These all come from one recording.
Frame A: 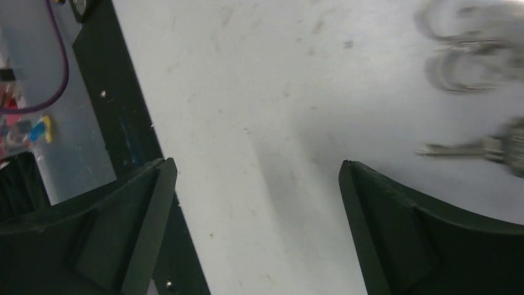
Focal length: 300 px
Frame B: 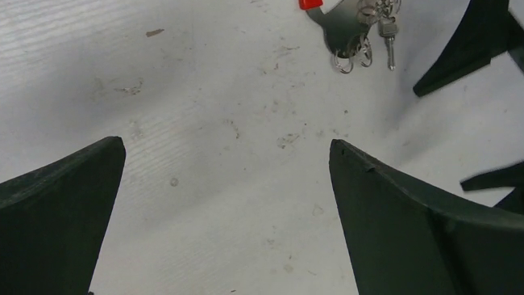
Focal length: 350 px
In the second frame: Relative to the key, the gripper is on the left.
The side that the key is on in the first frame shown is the right.
